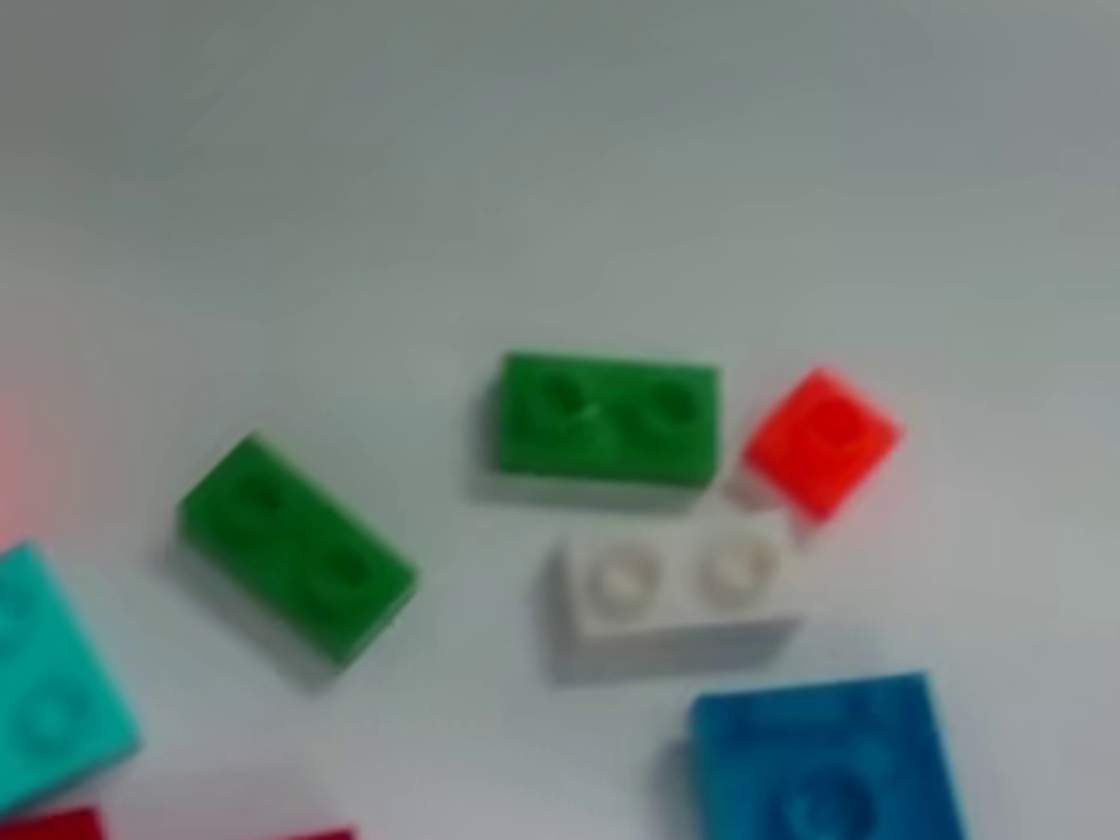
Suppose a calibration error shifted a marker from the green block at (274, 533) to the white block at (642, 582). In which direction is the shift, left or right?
Right
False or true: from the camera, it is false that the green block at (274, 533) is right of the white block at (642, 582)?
True
